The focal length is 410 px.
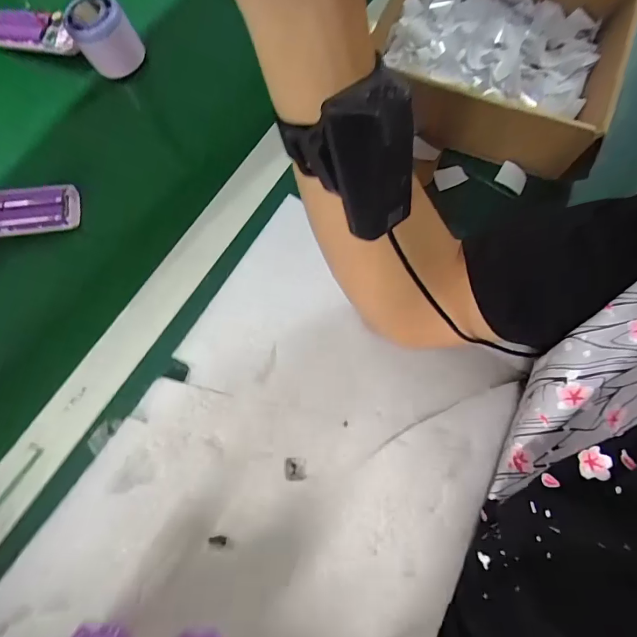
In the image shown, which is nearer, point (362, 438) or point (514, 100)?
point (362, 438)

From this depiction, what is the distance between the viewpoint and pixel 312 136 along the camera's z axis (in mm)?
175

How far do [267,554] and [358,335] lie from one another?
0.571 feet

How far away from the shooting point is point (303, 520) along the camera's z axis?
32.3cm

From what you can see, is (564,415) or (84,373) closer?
(564,415)

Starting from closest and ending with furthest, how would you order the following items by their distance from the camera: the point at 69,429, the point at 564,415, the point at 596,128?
the point at 564,415, the point at 596,128, the point at 69,429

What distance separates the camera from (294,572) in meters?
0.32

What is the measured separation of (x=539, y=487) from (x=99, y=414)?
33.0cm

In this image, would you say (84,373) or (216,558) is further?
(84,373)

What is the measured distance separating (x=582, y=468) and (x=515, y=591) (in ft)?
0.26

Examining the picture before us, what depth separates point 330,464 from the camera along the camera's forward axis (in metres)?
0.33

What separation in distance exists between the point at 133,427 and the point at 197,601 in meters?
0.13

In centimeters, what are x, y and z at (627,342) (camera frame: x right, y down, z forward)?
(17.3, 1.3, 22.9)

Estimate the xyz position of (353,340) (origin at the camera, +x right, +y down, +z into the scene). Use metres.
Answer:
(0.029, 0.017, 0.340)

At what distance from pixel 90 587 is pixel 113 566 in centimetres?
2.0

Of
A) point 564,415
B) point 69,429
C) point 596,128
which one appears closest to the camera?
point 564,415

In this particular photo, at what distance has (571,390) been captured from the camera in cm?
24.6

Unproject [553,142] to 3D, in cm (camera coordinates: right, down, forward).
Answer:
(20.3, -15.2, 34.0)

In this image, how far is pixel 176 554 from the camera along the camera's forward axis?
322 mm

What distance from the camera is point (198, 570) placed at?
0.32 meters

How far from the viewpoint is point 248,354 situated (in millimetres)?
355

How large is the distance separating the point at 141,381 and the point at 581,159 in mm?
422

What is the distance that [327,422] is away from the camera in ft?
1.10
